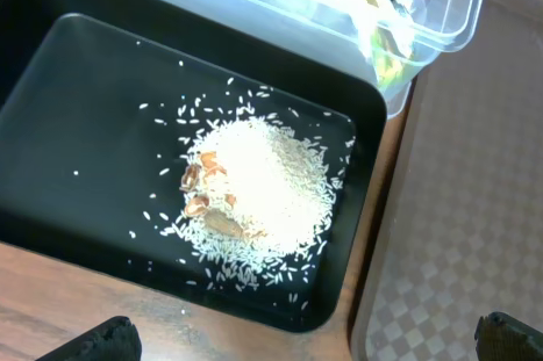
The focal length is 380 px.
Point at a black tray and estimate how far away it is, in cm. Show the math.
Location: (52, 74)
Opposite edges: (109, 274), (192, 14)
Size in the image = √((192 − 109)² + (274 − 14)²) = 273 px
Real size ≈ 18.8 cm
Depth = focal length × real size / size in the image = 380 × 18.8 / 273 = 26.2 cm
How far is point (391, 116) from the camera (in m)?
0.314
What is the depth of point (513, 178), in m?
0.333
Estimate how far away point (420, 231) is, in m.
0.303
